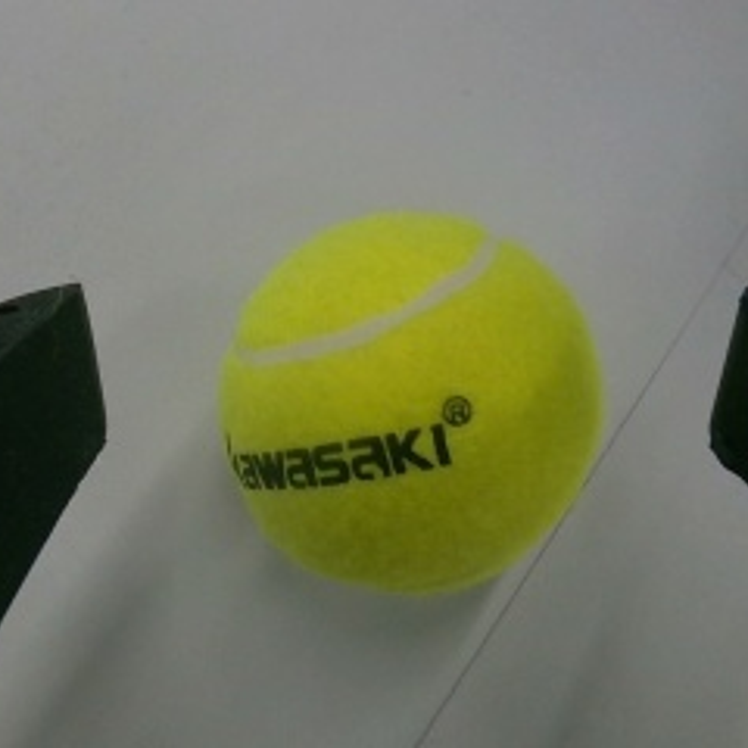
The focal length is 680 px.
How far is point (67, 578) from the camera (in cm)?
13.6
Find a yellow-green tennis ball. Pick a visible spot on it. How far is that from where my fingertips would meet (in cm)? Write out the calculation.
Where the fingertips would meet: pixel (394, 345), depth: about 10.8 cm
Yellow-green tennis ball: pixel (412, 397), depth: about 9.0 cm
Ahead = object depth - fingertip depth = 9.0 - 10.8 = -1.8 cm
Right of the fingertips: about 0.2 cm
Down from the fingertips: about 0.8 cm
Straight-line distance = sqrt(ahead^2 + right^2 + down^2) = sqrt((-1.8)^2 + 0.2^2 + 0.8^2) = 2.0 cm
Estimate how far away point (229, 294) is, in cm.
15.7
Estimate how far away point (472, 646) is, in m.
0.15
